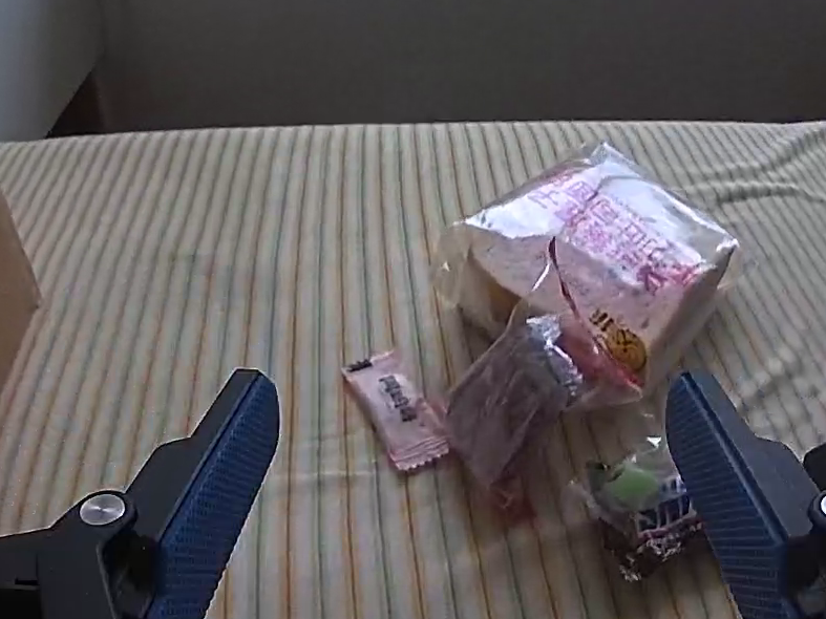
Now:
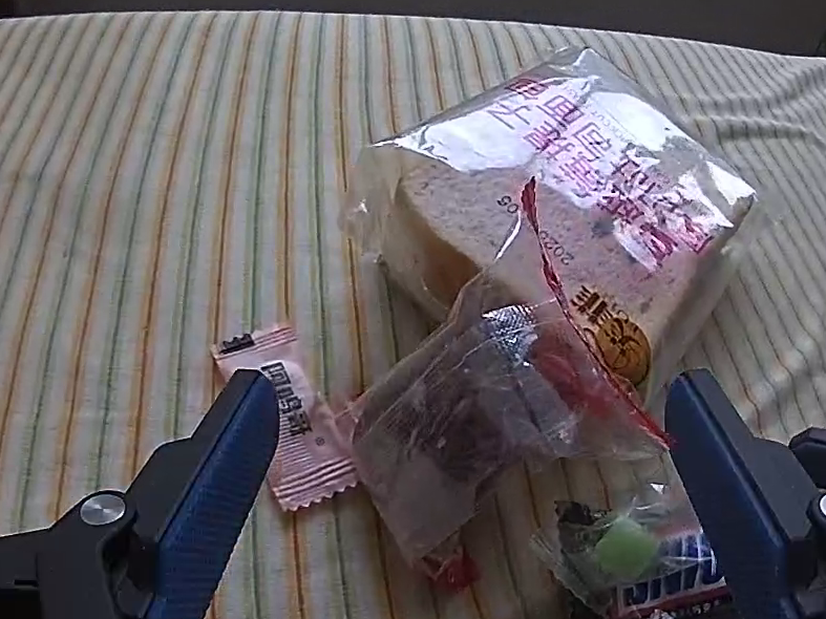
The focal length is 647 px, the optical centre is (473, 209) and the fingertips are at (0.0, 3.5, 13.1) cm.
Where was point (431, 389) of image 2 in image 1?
[495, 370]
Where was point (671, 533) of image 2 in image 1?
[668, 475]
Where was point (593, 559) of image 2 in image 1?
[611, 492]
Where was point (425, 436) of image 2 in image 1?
[494, 399]
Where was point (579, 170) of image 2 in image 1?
[594, 233]
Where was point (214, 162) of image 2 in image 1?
[329, 242]
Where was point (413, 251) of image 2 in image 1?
[482, 296]
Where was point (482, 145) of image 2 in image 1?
[525, 220]
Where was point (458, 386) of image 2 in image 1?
[512, 365]
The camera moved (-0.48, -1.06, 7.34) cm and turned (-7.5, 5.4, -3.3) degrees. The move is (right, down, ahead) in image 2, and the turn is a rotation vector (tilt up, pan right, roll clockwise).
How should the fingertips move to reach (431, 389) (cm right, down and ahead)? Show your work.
Match in image 1: (495, 370)
Lens distortion: small
With the camera's turn undone = (495, 370) rotated by (7.5, -5.4, 3.3) degrees = (427, 282)
Parallax in y = 282 - 389 = -107 px
Pixels from centre = 282 - 209 = 73 px
Depth = (focal length * move down - pixels from centre * move ahead) / parallax = (647 * (-1.06) - 73 * 7.34) / (-107) = (-685.82 - 535.82) / (-107) = -1221.64 / (-107) = 11.4 cm
Right of the camera = (x - centre x) * depth / focal length = (431 - 473) * 11.4 / 647 = -0.7 cm
Down from the camera = (y - centre y) * depth / focal length = (389 - 209) * 11.4 / 647 = 3.2 cm
From the fingertips = (right, down, depth) - fingertips = (-0.7, 3.2, 11.4) - (0.0, 3.5, 13.1) = (-0.7, -0.3, -1.7) cm
Is that point where the fingertips would close? yes
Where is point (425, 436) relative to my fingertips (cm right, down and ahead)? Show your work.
Match in image 1: (494, 399)
Lens distortion: small
With the camera's turn undone = (494, 399) rotated by (7.5, -5.4, 3.3) degrees = (425, 309)
Parallax in y = 309 - 436 = -127 px
Pixels from centre = 309 - 209 = 100 px
Depth = (focal length * move down - pixels from centre * move ahead) / parallax = (647 * (-1.06) - 100 * 7.34) / (-127) = (-685.82 - 734) / (-127) = -1419.82 / (-127) = 11.2 cm
Right of the camera ≈ -0.9 cm
Down from the camera ≈ 4.1 cm
From the fingertips = (right, down, depth) - fingertips = (-0.9, 4.1, 11.2) - (0.0, 3.5, 13.1) = (-0.9, 0.6, -1.9) cm
Is that point where the fingertips would close? yes
